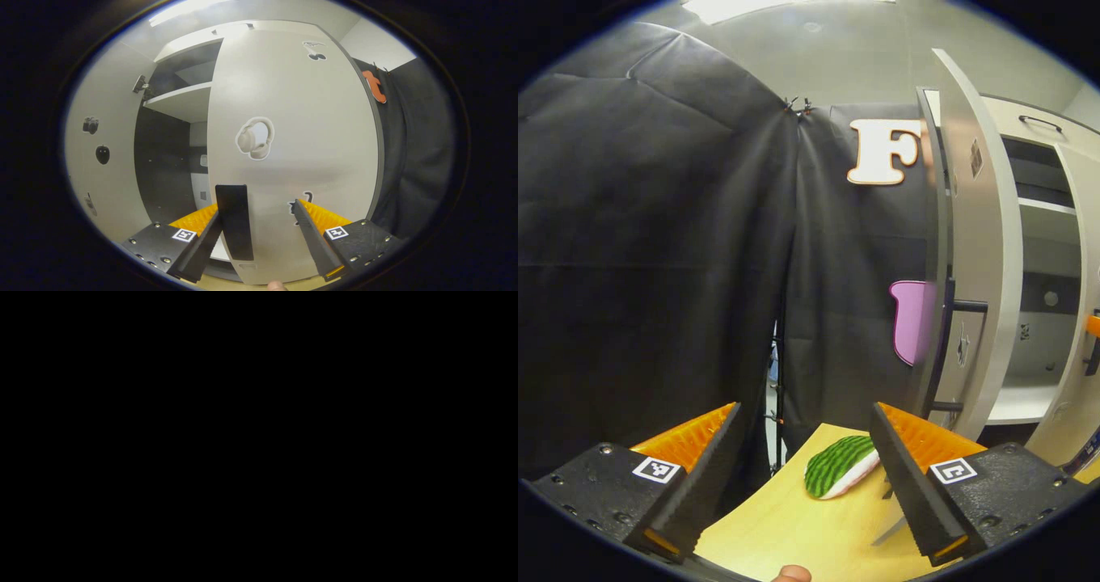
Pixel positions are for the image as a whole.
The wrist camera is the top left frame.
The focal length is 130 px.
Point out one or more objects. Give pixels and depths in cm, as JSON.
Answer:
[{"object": "cabinet", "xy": [178, 103], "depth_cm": 27.2}]

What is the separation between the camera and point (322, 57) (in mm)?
158

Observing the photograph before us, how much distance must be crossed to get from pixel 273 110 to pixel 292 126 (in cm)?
3.3

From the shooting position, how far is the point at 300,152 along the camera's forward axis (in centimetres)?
15.1

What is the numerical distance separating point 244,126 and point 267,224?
0.151 m

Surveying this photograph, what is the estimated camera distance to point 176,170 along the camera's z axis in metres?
0.392

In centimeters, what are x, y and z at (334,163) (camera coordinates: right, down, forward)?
(9.7, 2.2, 14.8)

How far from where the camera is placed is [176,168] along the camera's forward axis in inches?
15.47

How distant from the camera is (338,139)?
15.0 centimetres

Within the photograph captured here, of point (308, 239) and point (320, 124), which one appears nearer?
point (308, 239)

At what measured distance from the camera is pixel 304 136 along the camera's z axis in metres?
0.152

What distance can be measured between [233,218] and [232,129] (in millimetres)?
117

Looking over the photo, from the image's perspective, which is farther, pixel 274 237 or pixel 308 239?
pixel 274 237

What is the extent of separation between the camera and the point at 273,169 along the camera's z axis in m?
0.151

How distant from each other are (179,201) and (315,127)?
0.491 metres

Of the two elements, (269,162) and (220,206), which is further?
(269,162)

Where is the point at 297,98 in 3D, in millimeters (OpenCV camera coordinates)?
(50, -75, 155)

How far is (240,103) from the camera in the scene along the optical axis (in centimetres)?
15.7
